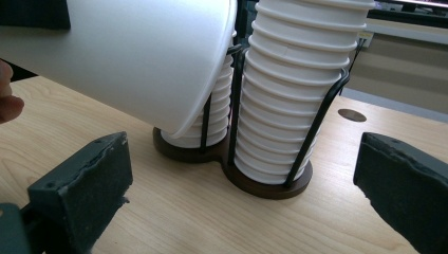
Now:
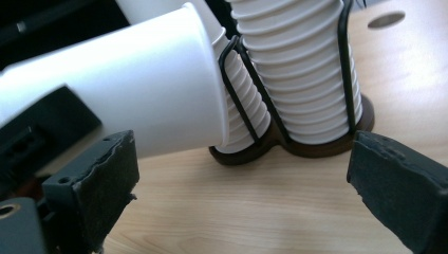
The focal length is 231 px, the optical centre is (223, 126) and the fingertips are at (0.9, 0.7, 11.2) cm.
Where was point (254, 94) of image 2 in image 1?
[225, 105]
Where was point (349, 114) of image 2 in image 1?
[292, 169]
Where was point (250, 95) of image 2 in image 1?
[222, 104]
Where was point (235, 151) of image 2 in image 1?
[176, 145]
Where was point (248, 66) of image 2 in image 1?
[236, 77]
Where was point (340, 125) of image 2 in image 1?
[280, 174]
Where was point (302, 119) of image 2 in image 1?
[253, 150]
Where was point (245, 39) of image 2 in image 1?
[249, 51]
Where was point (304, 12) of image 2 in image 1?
[312, 62]
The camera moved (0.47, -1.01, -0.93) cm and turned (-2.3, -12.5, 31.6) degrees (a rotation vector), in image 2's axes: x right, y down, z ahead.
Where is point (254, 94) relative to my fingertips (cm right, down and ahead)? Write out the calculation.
Same point in image 1: (225, 105)
Lens distortion: small
With the camera's turn undone = (225, 105) rotated by (2.3, 12.5, -31.6) degrees = (260, 84)
Parallax in y = 84 - 94 = -10 px
Pixels from centre = 84 - 126 = -42 px
Depth = (focal length * move down - pixels from centre * move ahead) / parallax = (231 * (-1.01) - (-42) * (-0.93)) / (-10) = (-233.31 - 39.06) / (-10) = -272.37 / (-10) = 27.2 cm
Right of the camera = (x - centre x) * depth / focal length = (254 - 223) * 27.2 / 231 = 3.7 cm
Down from the camera = (y - centre y) * depth / focal length = (94 - 126) * 27.2 / 231 = -3.8 cm
From the fingertips = (right, down, depth) - fingertips = (3.7, -3.8, 27.2) - (0.9, 0.7, 11.2) = (2.8, -4.5, 16.0) cm
Is that point where the fingertips would close? no
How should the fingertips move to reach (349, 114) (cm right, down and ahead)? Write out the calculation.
Same point in image 1: (292, 169)
Lens distortion: small
With the camera's turn undone = (292, 169) rotated by (2.3, 12.5, -31.6) degrees = (360, 103)
Parallax in x = 360 - 349 = 11 px
Pixels from centre = 360 - 223 = 137 px
Depth = (focal length * move right - pixels from centre * move ahead) / parallax = (231 * 0.47 - 137 * (-0.93)) / 11 = (108.57 - (-127.41)) / 11 = 235.98 / 11 = 21.5 cm
Right of the camera = (x - centre x) * depth / focal length = (349 - 223) * 21.5 / 231 = 11.7 cm
Down from the camera = (y - centre y) * depth / focal length = (114 - 126) * 21.5 / 231 = -1.1 cm
From the fingertips = (right, down, depth) - fingertips = (11.7, -1.1, 21.5) - (0.9, 0.7, 11.2) = (10.8, -1.8, 10.3) cm
Is that point where the fingertips would close? no
